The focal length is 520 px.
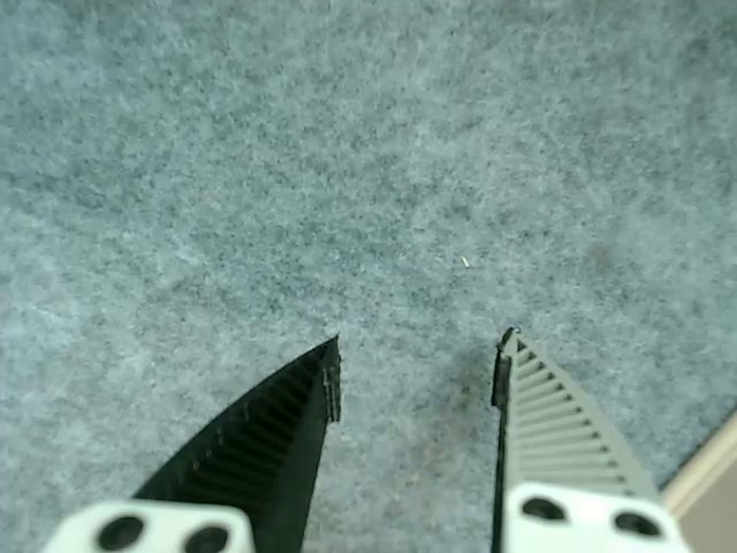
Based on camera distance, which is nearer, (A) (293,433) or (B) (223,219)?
(A) (293,433)

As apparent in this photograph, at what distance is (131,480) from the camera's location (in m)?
0.141

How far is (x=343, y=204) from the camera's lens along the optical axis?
12.7 cm

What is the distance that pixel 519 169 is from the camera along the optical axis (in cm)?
12.7

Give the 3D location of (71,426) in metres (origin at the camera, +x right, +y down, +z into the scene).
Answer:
(-0.077, 0.039, 0.137)

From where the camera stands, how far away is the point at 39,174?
0.405 ft

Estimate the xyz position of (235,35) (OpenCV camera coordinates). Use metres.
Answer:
(-0.030, -0.055, 0.118)

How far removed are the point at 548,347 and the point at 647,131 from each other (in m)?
0.058

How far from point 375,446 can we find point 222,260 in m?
0.064

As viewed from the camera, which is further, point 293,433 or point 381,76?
point 381,76

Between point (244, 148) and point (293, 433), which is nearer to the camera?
point (293, 433)

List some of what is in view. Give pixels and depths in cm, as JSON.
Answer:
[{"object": "pale strip", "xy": [703, 484], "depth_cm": 14.3}]

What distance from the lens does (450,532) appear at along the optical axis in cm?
14.7

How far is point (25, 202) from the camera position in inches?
4.91

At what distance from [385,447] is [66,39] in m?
0.126

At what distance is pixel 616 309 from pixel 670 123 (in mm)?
47

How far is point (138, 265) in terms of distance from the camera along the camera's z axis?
0.129m

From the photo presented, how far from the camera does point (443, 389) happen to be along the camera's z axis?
13.8cm
